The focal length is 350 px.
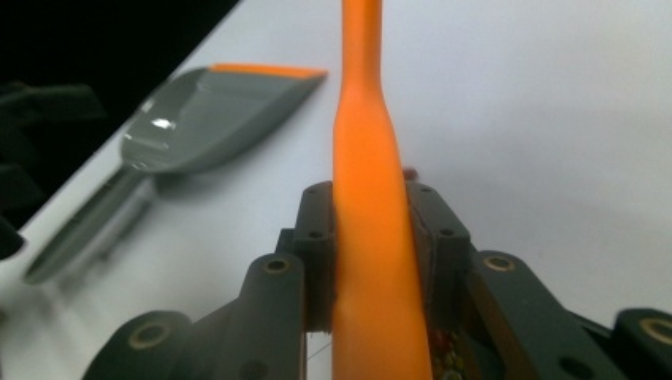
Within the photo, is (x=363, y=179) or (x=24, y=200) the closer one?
(x=363, y=179)

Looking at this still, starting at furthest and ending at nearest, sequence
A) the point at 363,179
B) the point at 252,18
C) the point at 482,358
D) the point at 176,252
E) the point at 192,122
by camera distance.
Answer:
the point at 252,18, the point at 192,122, the point at 176,252, the point at 363,179, the point at 482,358

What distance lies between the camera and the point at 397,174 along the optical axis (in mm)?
92

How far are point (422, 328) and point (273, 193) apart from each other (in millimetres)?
170

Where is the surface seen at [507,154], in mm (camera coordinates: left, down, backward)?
(-85, -17, -170)

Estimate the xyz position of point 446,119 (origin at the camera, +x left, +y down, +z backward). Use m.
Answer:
(-0.064, -0.041, -0.200)

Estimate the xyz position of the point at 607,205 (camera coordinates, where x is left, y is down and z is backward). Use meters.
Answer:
(-0.110, 0.006, -0.138)

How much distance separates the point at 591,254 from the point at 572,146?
53 mm

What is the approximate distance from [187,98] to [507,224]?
33.7cm

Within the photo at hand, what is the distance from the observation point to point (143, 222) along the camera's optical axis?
28.5 cm

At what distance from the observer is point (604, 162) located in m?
0.15

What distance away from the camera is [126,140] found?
30.4cm

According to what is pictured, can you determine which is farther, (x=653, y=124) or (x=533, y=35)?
(x=533, y=35)

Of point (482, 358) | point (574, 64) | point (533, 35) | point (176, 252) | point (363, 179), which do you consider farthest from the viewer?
point (176, 252)

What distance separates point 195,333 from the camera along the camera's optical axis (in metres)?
0.06

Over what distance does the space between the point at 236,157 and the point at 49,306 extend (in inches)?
7.69

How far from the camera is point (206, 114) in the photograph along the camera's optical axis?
0.33 metres

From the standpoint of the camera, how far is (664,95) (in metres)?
0.15

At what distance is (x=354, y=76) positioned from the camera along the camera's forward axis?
9.9cm

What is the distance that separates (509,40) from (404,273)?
19.7 centimetres

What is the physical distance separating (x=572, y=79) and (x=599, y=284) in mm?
109

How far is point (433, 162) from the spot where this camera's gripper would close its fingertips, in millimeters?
90

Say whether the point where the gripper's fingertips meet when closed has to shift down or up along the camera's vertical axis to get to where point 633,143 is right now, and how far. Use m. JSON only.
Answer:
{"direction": "up", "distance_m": 0.026}

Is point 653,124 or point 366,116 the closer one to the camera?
point 366,116

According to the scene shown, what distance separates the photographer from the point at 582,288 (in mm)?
126

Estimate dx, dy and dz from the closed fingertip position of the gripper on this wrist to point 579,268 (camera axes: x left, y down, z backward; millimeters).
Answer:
(-84, 24, -18)

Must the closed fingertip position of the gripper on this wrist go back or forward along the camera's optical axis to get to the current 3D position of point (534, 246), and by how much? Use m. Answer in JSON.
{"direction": "forward", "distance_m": 0.029}
